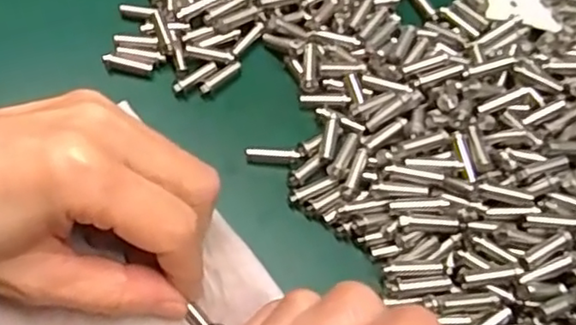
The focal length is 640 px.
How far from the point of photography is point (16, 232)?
0.178 meters

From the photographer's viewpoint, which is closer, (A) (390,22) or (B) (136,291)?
(B) (136,291)

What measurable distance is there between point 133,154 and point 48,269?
0.044 metres

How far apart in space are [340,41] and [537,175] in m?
0.095

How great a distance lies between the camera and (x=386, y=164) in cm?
24.8

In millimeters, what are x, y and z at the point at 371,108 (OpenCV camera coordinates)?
(34, -22, 264)

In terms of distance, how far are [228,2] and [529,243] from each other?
0.508 feet

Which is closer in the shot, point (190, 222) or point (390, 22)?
point (190, 222)

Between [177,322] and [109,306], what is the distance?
0.029 meters

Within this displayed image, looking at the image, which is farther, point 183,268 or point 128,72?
point 128,72

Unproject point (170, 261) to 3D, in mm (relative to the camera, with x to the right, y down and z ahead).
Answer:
(-36, 31, 196)

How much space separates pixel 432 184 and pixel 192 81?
105 mm

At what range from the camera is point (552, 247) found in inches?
9.31

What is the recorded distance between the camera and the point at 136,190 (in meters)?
0.183

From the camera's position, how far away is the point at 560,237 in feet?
0.779

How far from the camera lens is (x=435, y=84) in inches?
10.53

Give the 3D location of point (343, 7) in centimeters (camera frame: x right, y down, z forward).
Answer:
(2.4, -6.8, 28.7)

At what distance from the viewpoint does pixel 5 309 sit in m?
0.216

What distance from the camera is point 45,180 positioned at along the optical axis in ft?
0.567

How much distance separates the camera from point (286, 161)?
0.256 metres

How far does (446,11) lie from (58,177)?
19.7 centimetres
